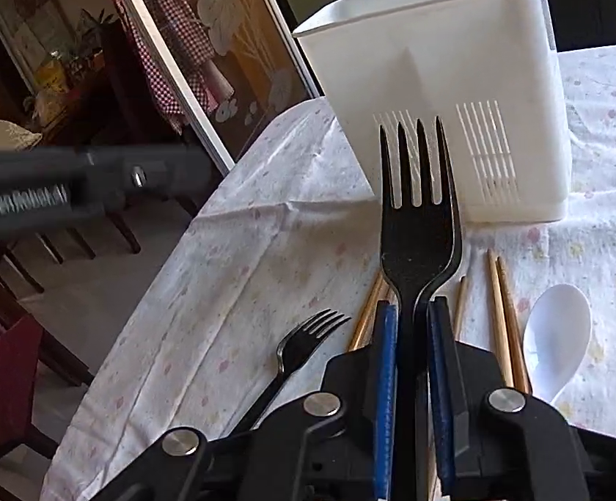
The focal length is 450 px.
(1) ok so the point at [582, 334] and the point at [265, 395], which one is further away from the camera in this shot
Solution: point at [265, 395]
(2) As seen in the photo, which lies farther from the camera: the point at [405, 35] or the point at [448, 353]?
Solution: point at [405, 35]
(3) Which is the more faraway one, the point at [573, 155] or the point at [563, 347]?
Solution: point at [573, 155]
